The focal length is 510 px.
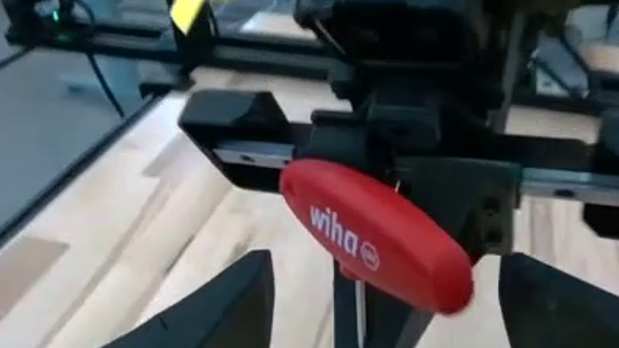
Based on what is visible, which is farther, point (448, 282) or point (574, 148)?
point (574, 148)

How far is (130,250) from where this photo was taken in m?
0.388

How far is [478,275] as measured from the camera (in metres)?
0.348

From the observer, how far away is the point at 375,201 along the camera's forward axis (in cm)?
12.0

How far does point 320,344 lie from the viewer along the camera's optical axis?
1.023 ft

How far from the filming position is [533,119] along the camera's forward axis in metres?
0.500

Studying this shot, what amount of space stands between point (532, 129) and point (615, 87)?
0.394 feet

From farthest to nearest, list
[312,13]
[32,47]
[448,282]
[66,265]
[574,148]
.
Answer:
[32,47], [66,265], [574,148], [312,13], [448,282]

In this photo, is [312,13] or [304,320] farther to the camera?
[304,320]

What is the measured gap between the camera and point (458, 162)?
14.7 centimetres

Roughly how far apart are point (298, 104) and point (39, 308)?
310 millimetres

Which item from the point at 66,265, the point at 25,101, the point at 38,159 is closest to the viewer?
the point at 66,265

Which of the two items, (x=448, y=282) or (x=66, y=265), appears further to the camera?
(x=66, y=265)

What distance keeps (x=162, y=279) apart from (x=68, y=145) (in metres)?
1.835

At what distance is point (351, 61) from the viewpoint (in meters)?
0.149

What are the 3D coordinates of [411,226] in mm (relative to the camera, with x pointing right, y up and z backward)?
(23, -12, -113)

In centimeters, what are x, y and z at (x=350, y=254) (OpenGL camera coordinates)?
(1.0, -2.0, -12.4)

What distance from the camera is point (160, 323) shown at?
0.072 metres

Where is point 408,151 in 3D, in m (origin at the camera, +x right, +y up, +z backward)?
(0.031, 0.007, -0.156)

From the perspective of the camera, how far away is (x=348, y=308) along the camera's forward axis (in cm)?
15.0

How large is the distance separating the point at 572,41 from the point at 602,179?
18.76 inches

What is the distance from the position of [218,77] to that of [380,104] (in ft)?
1.572

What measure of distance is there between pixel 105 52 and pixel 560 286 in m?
0.682
